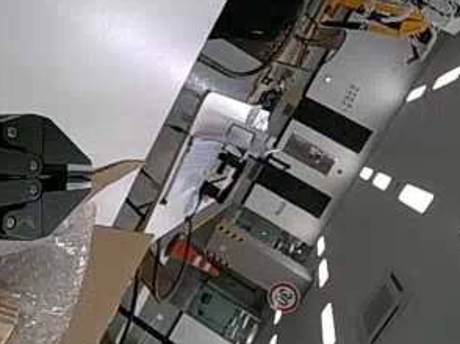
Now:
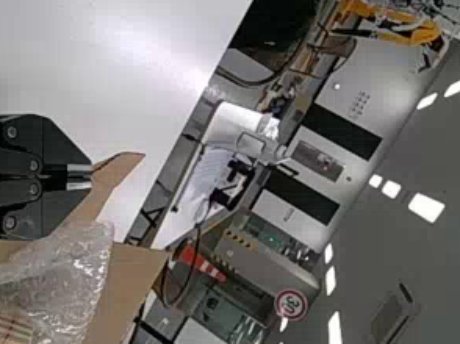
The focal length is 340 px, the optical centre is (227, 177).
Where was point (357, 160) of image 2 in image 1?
[348, 153]
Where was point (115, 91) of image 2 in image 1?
[91, 74]
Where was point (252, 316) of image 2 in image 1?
[246, 310]
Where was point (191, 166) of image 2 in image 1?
[180, 158]
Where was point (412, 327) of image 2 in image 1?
[403, 316]
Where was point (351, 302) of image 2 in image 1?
[343, 293]
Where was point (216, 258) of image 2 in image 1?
[209, 253]
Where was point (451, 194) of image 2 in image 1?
[441, 184]
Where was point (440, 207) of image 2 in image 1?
[430, 197]
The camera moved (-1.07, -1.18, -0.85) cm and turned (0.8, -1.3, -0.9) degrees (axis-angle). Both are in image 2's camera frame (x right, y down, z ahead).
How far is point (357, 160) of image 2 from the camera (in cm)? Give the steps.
Same point in image 1: (348, 153)
Lens distortion: small
With the camera's turn undone = (348, 153) rotated by (-0.8, 1.3, 0.9) degrees = (357, 160)
Disparity in x = 357 - 357 = 0 px, too small to triangulate
Depth by eye ≈ 960.9 cm
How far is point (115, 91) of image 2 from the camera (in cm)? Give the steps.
Same point in image 1: (91, 74)
Lens distortion: small
With the camera's turn undone = (91, 74) rotated by (-0.8, 1.3, 0.9) degrees = (102, 78)
Disparity in x = 102 - 115 = -13 px
Pixels from centre = 102 - 227 = -125 px
Depth = (focal length * move right - pixels from centre * move ahead) / disparity = (340 * (-1.07) - (-125) * (-0.85)) / (-13) = (-363.8 - 106.25) / (-13) = -470.05 / (-13) = 36.2 cm
